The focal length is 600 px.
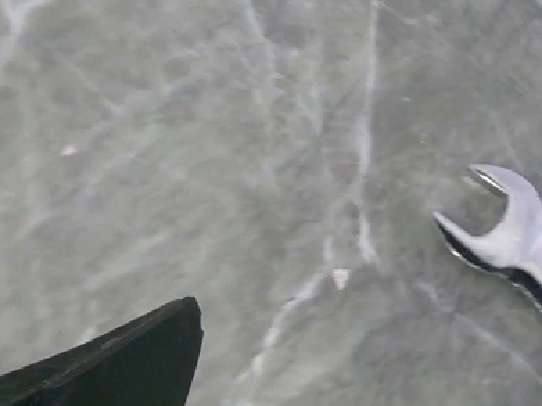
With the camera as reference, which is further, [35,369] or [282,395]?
[282,395]

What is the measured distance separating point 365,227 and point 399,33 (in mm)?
91

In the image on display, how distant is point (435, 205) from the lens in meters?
0.24

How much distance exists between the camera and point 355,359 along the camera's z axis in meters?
0.23

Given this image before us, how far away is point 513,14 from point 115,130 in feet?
0.60

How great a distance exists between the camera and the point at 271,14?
0.29 metres

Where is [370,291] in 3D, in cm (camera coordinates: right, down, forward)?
(4.1, 3.6, 24.0)

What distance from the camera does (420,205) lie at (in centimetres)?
24.5

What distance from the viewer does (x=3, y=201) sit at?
290mm

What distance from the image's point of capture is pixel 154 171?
10.92 inches

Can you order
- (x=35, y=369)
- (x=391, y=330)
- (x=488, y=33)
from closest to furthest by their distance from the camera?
(x=35, y=369), (x=391, y=330), (x=488, y=33)

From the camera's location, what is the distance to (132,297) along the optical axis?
0.864 ft

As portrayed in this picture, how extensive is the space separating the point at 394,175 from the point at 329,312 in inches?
2.51

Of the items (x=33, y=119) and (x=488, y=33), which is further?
(x=33, y=119)

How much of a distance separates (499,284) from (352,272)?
0.06m

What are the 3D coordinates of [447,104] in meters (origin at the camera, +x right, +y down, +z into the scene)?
(0.076, -0.043, 0.254)

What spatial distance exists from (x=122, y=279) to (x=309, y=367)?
0.09 metres

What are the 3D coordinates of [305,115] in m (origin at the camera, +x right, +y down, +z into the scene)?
(0.016, -0.038, 0.268)

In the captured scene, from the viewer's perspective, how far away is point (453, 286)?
232 mm

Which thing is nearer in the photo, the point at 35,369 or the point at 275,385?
the point at 35,369

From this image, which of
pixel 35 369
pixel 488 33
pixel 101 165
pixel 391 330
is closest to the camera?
pixel 35 369

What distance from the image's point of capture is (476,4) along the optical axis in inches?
10.41

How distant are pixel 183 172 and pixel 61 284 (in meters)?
0.07
